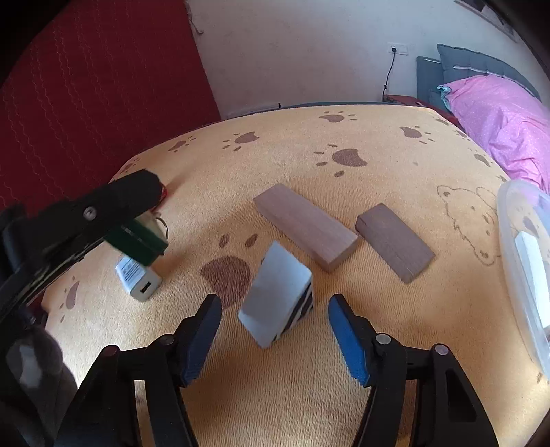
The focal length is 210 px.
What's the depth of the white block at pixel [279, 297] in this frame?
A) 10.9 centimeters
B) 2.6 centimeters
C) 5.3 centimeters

A

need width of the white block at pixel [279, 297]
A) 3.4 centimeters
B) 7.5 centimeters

A

